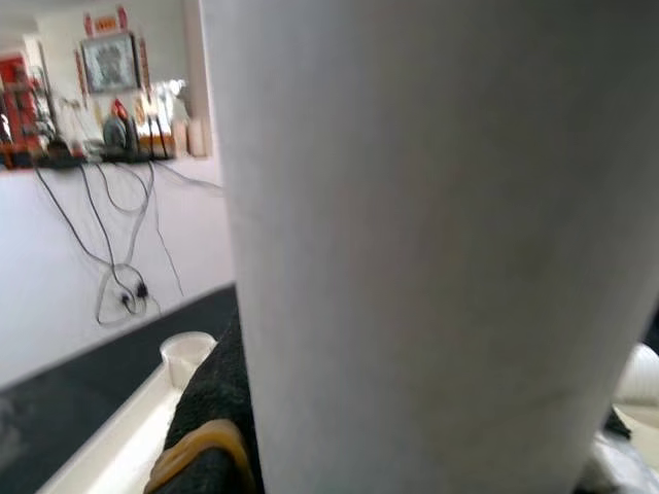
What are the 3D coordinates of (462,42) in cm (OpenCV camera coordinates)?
(1.2, -1.9, 3.9)

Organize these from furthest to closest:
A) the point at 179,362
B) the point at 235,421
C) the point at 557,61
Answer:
the point at 179,362 > the point at 235,421 > the point at 557,61

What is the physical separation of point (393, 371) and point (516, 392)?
0.015m

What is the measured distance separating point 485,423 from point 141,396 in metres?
0.379

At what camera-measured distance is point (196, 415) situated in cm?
6.7

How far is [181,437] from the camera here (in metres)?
0.063

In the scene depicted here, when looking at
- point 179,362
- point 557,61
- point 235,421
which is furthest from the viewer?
point 179,362

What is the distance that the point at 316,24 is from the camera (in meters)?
0.041

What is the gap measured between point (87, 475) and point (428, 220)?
35.2cm

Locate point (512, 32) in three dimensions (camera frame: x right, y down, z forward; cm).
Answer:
(1.7, -1.9, 3.9)

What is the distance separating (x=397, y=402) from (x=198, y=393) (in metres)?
0.035

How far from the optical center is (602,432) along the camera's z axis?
64mm

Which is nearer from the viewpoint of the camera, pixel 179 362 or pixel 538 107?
pixel 538 107

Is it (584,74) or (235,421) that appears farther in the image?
(235,421)

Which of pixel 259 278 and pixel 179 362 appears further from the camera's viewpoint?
pixel 179 362

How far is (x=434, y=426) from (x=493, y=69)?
4.3 centimetres

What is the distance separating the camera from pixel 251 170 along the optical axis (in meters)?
0.050

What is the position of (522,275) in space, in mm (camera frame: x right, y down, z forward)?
(21, 4, 46)

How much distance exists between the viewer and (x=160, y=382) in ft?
1.286

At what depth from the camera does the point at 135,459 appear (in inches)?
12.42

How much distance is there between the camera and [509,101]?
4.1 centimetres

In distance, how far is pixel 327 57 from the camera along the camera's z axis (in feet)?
0.138
